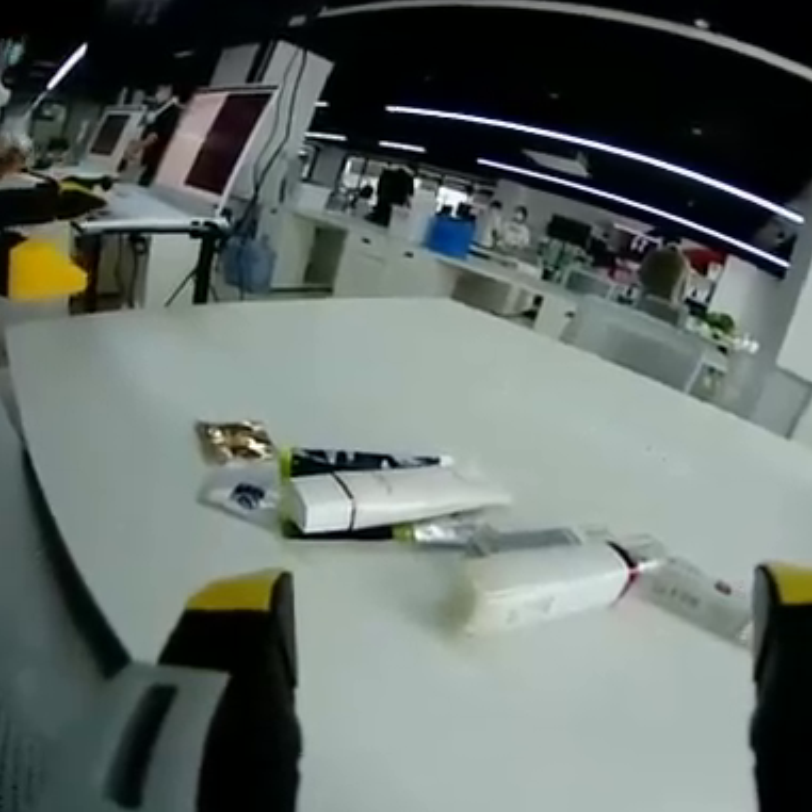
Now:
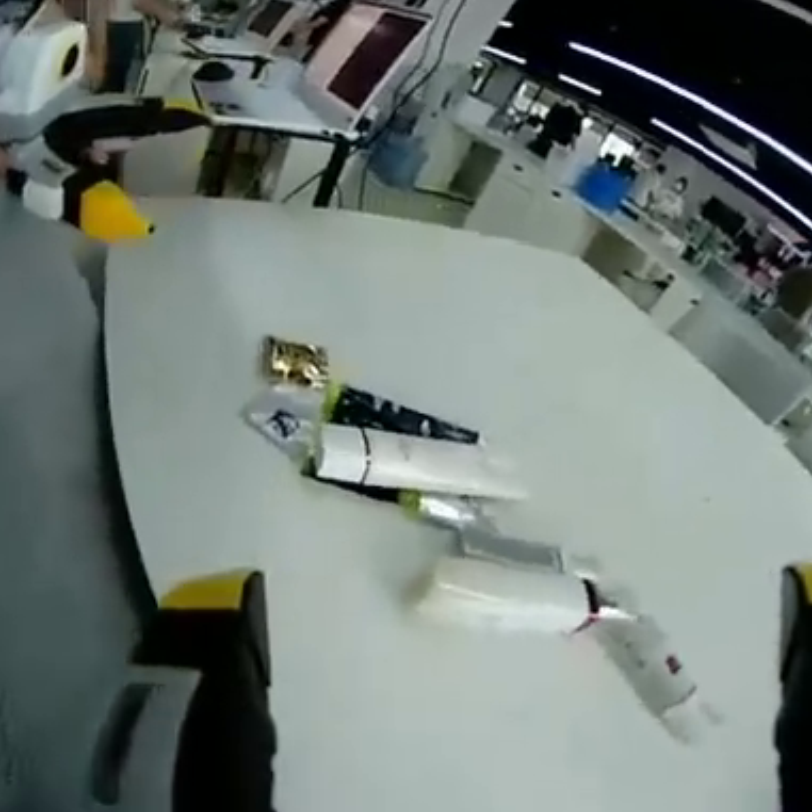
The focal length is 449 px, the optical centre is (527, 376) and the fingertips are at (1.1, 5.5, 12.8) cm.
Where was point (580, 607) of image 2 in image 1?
[620, 567]
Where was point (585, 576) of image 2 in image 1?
[608, 540]
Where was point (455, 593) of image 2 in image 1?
[496, 594]
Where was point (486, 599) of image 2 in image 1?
[530, 588]
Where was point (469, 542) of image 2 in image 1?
[486, 544]
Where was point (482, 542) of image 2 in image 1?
[497, 540]
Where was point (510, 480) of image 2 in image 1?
[491, 487]
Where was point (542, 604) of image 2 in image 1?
[585, 575]
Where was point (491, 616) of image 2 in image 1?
[542, 602]
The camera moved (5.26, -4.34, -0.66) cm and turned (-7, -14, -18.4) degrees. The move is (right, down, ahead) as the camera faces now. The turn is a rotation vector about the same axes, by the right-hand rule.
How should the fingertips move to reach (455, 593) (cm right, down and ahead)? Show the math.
Match in image 1: (496, 594)
Lens distortion: large, but it has little effect on this depth
With the camera's turn undone = (496, 594) rotated by (7, 14, 18.4) degrees = (548, 527)
Parallax in x = 548 - 455 = 93 px
Pixels from centre = 548 - 527 = 21 px
Depth = (focal length × move right - pixels from centre × move ahead) / parallax = (449 × 5.26 - 21 × (-0.66)) / 93 = (2361.74 - (-13.86)) / 93 = 2375.6 / 93 = 25.5 cm
Right of the camera ≈ -4.5 cm
Down from the camera ≈ 13.6 cm
Offset = (right, down, depth) - fingertips = (-4.5, 13.6, 25.5) - (1.1, 5.5, 12.8) = (-5.6, 8.1, 12.7) cm
Between the fingers? no
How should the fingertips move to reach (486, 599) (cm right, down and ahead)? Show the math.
Match in image 1: (530, 588)
Lens distortion: large, but it has little effect on this depth
With the camera's turn undone = (530, 588) rotated by (7, 14, 18.4) degrees = (580, 535)
Parallax in x = 580 - 486 = 94 px
Pixels from centre = 580 - 527 = 53 px
Depth = (focal length × move right - pixels from centre × move ahead) / parallax = (449 × 5.26 - 53 × (-0.66)) / 94 = (2361.74 - (-34.98)) / 94 = 2396.72 / 94 = 25.5 cm
Right of the camera ≈ -2.5 cm
Down from the camera ≈ 14.0 cm
Offset = (right, down, depth) - fingertips = (-2.5, 14.0, 25.5) - (1.1, 5.5, 12.8) = (-3.6, 8.5, 12.7) cm
Between the fingers? no
